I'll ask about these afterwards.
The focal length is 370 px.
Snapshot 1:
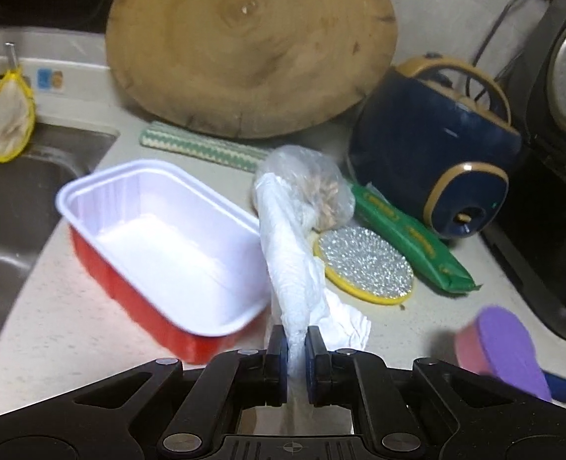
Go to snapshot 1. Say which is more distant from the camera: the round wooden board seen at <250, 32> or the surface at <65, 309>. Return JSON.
{"answer": "round wooden board seen at <250, 32>"}
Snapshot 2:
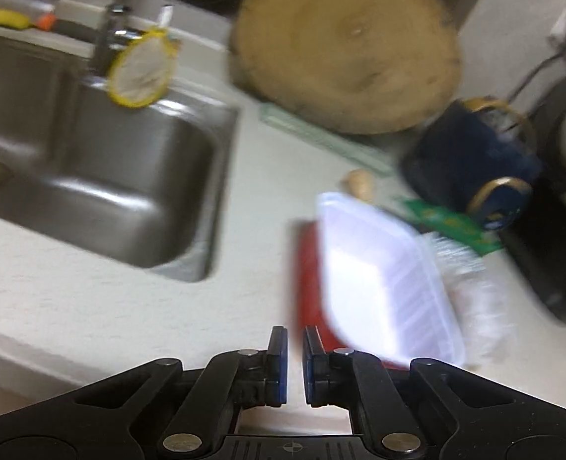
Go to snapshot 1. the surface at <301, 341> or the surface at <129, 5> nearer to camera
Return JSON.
{"answer": "surface at <301, 341>"}
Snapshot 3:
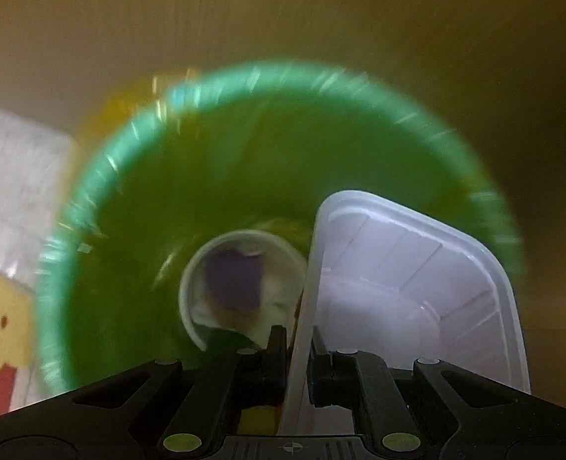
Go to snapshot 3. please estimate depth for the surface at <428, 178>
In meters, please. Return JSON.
{"answer_m": 0.24}
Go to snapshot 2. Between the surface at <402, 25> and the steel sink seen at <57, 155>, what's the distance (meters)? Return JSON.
{"answer_m": 0.62}
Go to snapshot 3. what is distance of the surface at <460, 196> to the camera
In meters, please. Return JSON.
{"answer_m": 0.23}
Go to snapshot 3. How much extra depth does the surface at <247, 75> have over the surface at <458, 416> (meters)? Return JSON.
{"answer_m": 0.14}
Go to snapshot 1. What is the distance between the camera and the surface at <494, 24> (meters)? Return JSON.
{"answer_m": 0.47}
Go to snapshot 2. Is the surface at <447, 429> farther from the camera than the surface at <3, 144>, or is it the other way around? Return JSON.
{"answer": "surface at <3, 144>"}
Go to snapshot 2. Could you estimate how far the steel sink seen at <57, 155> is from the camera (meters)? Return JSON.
{"answer_m": 0.54}
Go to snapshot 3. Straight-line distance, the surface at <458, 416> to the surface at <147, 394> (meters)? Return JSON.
{"answer_m": 0.07}
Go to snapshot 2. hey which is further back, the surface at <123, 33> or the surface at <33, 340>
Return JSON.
{"answer": "surface at <123, 33>"}
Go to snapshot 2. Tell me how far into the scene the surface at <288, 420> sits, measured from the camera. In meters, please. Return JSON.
{"answer_m": 0.20}
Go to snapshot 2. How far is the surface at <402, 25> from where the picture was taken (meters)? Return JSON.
{"answer_m": 0.54}
